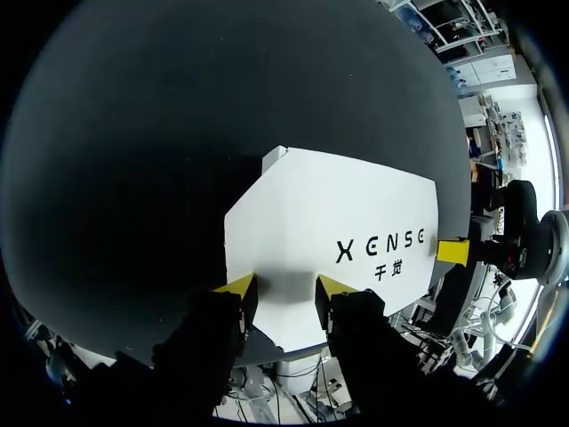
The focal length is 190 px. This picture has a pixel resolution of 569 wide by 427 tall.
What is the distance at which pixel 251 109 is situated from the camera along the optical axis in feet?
0.43

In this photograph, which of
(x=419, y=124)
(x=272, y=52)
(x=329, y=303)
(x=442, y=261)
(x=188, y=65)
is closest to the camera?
(x=329, y=303)

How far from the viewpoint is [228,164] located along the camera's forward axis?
0.422 feet

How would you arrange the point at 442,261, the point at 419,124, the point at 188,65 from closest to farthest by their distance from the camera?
1. the point at 188,65
2. the point at 419,124
3. the point at 442,261

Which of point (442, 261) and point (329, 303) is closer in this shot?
point (329, 303)

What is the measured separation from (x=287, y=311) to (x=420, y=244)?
15.7 cm

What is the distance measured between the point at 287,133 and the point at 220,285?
0.13 metres

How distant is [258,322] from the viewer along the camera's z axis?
11.5 cm

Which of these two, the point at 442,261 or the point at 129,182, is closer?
the point at 129,182

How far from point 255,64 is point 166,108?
0.276ft

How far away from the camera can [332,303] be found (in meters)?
0.08

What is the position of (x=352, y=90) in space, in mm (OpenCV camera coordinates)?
(72, -129, 166)

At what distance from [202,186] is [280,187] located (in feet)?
0.19

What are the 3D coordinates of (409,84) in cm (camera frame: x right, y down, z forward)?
(20.8, -21.1, 21.3)

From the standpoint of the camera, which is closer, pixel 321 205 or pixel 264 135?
pixel 321 205

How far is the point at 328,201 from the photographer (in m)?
0.12

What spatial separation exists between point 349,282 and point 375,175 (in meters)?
0.08

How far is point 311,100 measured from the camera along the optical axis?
0.15 m

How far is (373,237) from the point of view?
0.13 m

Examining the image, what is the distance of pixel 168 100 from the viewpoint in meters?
0.11

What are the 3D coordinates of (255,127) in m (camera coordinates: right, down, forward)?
(-0.023, -0.062, 0.134)

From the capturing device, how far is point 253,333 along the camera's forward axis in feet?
0.47

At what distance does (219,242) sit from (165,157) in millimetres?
74
